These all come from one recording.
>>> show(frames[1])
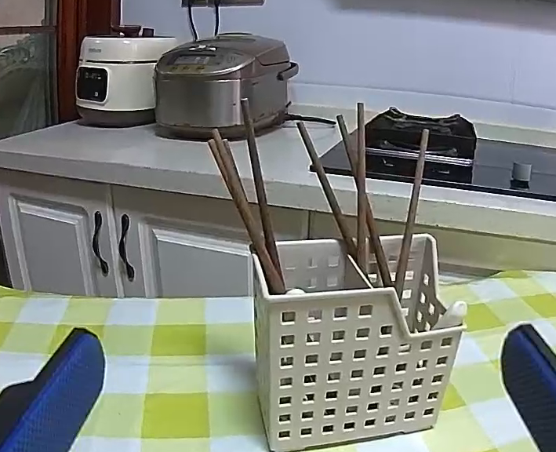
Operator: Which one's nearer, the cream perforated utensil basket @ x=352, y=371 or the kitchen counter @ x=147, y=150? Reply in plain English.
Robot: Looking at the cream perforated utensil basket @ x=352, y=371 and the kitchen counter @ x=147, y=150, the camera sits closer to the cream perforated utensil basket.
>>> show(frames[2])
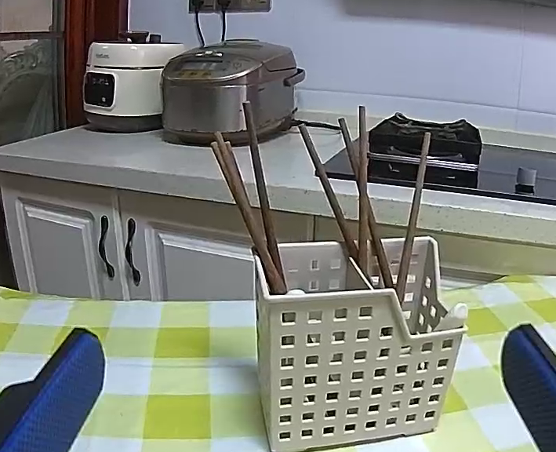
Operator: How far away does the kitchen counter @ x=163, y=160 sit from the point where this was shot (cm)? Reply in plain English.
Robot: The kitchen counter @ x=163, y=160 lies at roughly 88.2cm from the camera.
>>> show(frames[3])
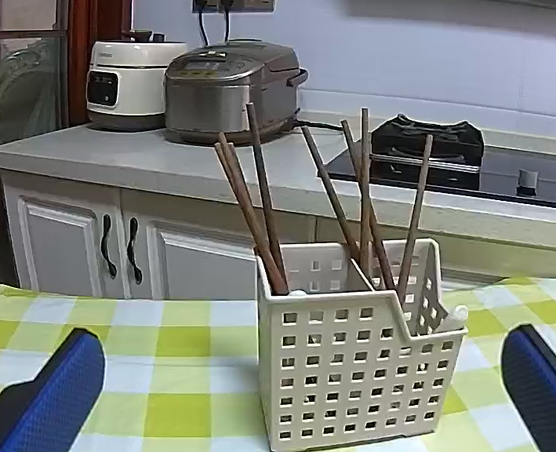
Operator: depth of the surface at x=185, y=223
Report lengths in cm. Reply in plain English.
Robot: The surface at x=185, y=223 is at a depth of 84.9cm.
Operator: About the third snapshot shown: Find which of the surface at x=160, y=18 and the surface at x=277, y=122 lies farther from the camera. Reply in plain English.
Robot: Comparing how far the surface at x=160, y=18 and the surface at x=277, y=122 are from the camera, the farther is the surface at x=160, y=18.
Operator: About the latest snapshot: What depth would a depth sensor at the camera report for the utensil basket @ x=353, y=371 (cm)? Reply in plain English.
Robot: From where the picture was taken, the utensil basket @ x=353, y=371 is about 32.9cm away.
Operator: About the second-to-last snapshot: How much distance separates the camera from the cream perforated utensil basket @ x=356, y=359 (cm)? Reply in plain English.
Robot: The estimated depth of the cream perforated utensil basket @ x=356, y=359 from the camera is 32.5cm.
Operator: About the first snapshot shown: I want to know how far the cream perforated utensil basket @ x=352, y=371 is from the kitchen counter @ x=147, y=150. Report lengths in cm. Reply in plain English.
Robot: The segment joining the cream perforated utensil basket @ x=352, y=371 and the kitchen counter @ x=147, y=150 has a length of 70.1cm.
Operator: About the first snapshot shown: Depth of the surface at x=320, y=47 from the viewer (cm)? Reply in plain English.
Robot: The surface at x=320, y=47 is at a depth of 121.6cm.
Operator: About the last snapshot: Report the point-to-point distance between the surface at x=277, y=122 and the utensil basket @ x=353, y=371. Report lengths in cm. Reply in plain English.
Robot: Between the surface at x=277, y=122 and the utensil basket @ x=353, y=371, the distance is 81.6cm.
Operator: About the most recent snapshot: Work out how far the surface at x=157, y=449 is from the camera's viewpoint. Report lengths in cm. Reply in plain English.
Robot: From where the picture was taken, the surface at x=157, y=449 is about 35.0cm away.
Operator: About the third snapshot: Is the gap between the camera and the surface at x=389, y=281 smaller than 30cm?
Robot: no
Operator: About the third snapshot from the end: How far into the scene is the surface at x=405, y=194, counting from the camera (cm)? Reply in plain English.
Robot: The camera is separated from the surface at x=405, y=194 by 67.5cm.
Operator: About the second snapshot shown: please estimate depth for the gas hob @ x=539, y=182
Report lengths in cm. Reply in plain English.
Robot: The scene depth at the gas hob @ x=539, y=182 is 75.3cm.
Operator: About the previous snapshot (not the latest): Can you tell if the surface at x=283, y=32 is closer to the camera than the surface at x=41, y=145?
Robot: no
